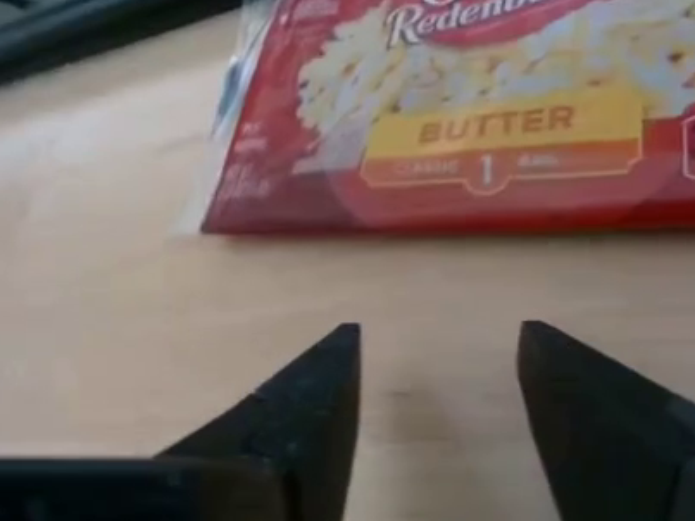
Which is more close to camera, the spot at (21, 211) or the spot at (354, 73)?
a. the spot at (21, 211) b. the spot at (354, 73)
b. the spot at (354, 73)
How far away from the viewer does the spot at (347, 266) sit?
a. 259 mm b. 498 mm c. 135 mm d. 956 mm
c. 135 mm
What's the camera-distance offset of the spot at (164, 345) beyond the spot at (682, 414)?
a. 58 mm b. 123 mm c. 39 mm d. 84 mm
d. 84 mm
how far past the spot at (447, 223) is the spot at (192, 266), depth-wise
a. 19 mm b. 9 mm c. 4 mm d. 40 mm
d. 40 mm
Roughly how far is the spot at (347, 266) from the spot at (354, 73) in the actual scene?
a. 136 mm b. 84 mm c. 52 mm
c. 52 mm
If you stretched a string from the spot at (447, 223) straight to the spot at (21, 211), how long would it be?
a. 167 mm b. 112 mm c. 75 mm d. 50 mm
a. 167 mm
